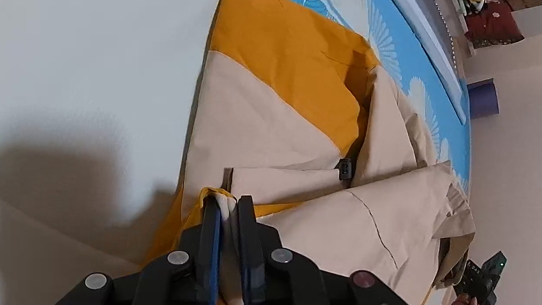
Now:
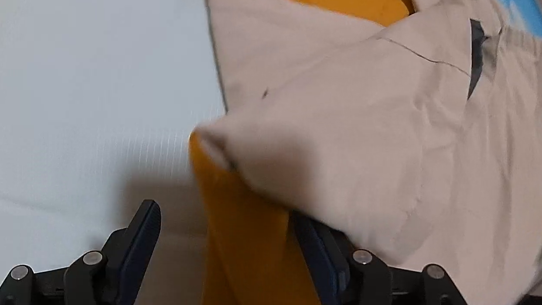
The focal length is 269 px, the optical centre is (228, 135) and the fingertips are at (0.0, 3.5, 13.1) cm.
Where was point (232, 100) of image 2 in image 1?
[195, 159]
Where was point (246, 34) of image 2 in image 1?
[231, 107]
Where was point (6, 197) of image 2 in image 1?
out of view
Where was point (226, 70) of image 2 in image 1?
[201, 130]
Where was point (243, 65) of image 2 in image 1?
[218, 134]
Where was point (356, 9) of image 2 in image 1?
[319, 120]
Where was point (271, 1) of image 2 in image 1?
[262, 87]
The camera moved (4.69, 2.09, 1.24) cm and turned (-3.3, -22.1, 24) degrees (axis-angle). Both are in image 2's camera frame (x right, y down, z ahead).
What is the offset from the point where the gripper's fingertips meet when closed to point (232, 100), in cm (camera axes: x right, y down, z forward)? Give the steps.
Same point in image 1: (195, 159)
Lens distortion: small
Corrected for the turn = (195, 159) rotated by (3.3, 22.1, -24) degrees = (307, 134)
Shift in x = 307 - 232 = 75 px
Pixels from centre = 307 - 228 = 79 px
Depth = (focal length × move right - pixels from centre × move ahead) / shift = (269 × 4.69 - 79 × 1.24) / 75 = (1261.61 - 97.96) / 75 = 1163.65 / 75 = 15.5 cm
Right of the camera = (x - centre x) × depth / focal length = (232 - 228) × 15.5 / 269 = 0.2 cm
Down from the camera = (y - centre y) × depth / focal length = (100 - 135) × 15.5 / 269 = -2.0 cm
From the fingertips = (right, down, depth) - fingertips = (0.2, -2.0, 15.5) - (0.0, 3.5, 13.1) = (0.2, -5.5, 2.4) cm
If I closed now, would that point be between the fingertips? no
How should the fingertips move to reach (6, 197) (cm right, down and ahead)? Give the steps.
Same point in image 1: out of view, so can't triangulate
Estimated depth ≈ 13.6 cm
Right of the camera ≈ -15.5 cm
Down from the camera ≈ 4.4 cm
From the fingertips = (right, down, depth) - fingertips = (-15.5, 4.4, 13.6) - (0.0, 3.5, 13.1) = (-15.5, 0.9, 0.5) cm
If I closed now, would that point be between the fingertips? no
